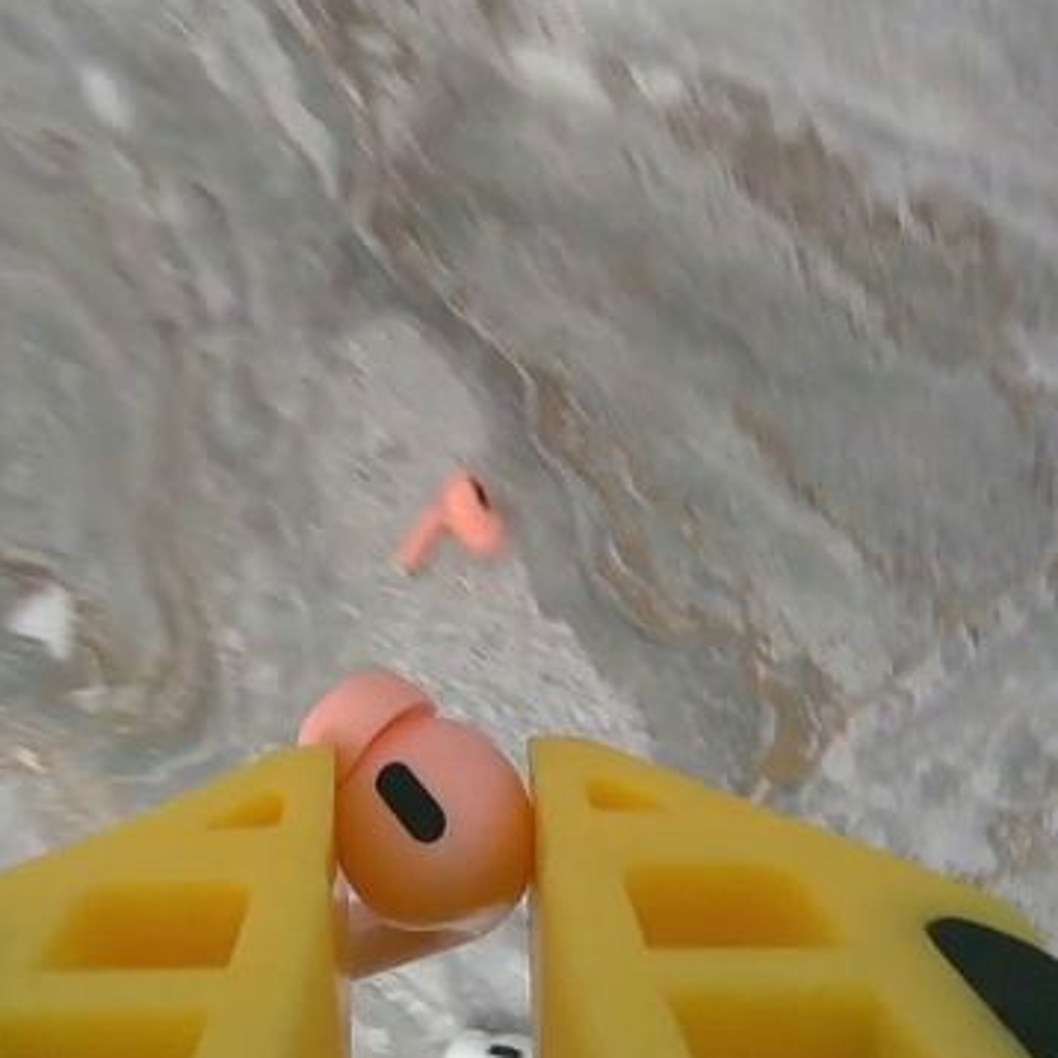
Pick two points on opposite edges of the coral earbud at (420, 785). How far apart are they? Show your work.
Physical size: about 2.1 cm
Endpoints: (386, 672), (464, 929)
Apparent size = sqrt((464 - 386)^2 + (929 - 672)^2) = 269 px
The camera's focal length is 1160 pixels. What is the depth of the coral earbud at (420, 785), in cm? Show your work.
Distance = focal length * physical size / apparent size = 1160 * 2.1 / 269 = 9.1 cm
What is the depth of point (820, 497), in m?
0.28
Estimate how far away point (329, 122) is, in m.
0.36
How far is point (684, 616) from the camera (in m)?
0.28
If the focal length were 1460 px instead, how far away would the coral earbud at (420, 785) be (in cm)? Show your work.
Distance = focal length * physical size / apparent size = 1460 * 2.1 / 269 = 11.4 cm
